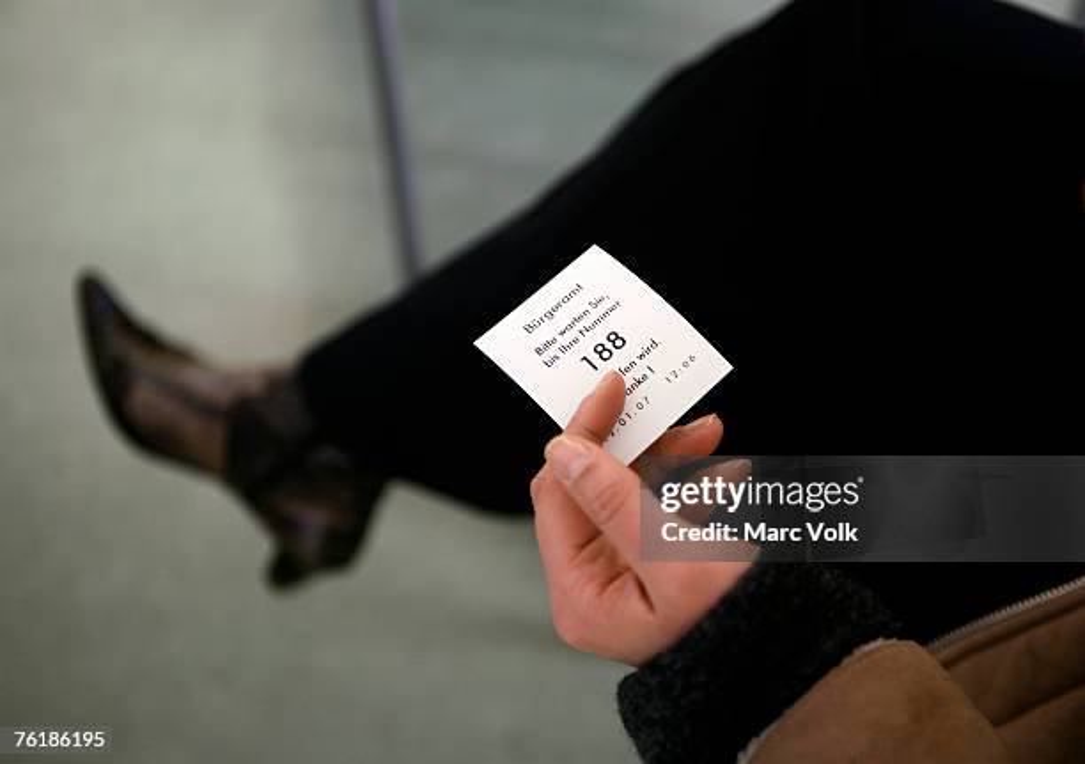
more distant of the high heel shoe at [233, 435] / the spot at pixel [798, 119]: The high heel shoe at [233, 435]
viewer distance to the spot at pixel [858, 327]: 30.1 in
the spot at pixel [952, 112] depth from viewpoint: 31.3 in
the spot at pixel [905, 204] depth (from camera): 30.8 in
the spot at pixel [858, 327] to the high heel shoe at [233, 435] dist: 16.3 in
